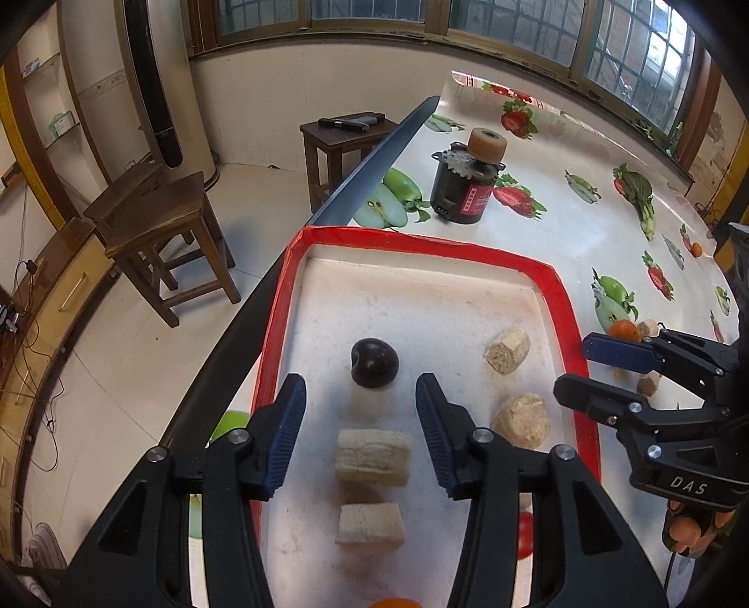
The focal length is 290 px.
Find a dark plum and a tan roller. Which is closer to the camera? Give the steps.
Dark plum: pixel (375, 363), depth: about 14.8 cm
Tan roller: pixel (487, 146), depth: about 19.7 cm
Comparison: 14.8 < 19.7
Closer to the camera: dark plum
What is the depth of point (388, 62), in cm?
91.8
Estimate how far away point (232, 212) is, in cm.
141.0
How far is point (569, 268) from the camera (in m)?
0.24
